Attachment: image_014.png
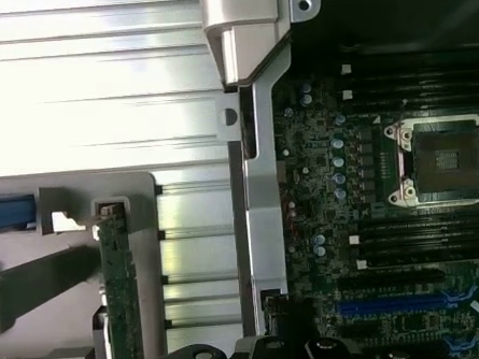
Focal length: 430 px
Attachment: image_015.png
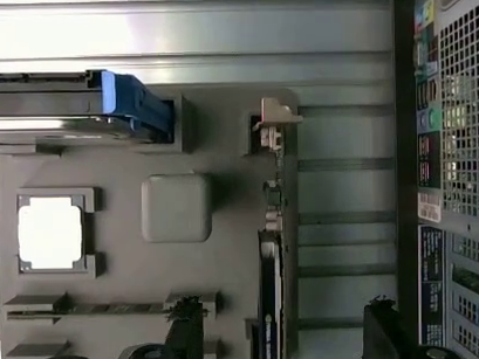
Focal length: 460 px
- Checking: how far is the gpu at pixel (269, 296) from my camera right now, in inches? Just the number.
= 10.3
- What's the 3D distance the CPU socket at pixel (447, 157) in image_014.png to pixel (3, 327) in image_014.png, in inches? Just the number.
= 13.2
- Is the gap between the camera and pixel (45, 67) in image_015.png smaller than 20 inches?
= Yes.
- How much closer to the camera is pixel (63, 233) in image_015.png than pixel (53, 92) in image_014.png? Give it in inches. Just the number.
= 2.2
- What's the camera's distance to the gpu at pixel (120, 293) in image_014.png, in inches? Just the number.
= 12.2
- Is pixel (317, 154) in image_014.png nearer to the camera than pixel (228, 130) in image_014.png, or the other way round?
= pixel (228, 130) in image_014.png
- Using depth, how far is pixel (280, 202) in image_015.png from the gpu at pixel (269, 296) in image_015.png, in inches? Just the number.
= 2.1
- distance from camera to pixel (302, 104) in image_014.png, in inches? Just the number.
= 13.6
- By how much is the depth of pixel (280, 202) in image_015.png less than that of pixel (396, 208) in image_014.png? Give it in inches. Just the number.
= 3.3
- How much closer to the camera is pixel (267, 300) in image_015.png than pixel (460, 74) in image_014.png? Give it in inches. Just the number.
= 3.1
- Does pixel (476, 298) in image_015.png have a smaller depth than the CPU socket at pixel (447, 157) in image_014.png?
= Yes.
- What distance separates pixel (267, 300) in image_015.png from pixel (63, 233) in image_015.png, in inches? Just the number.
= 6.0
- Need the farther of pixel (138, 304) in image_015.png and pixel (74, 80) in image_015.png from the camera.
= pixel (138, 304) in image_015.png
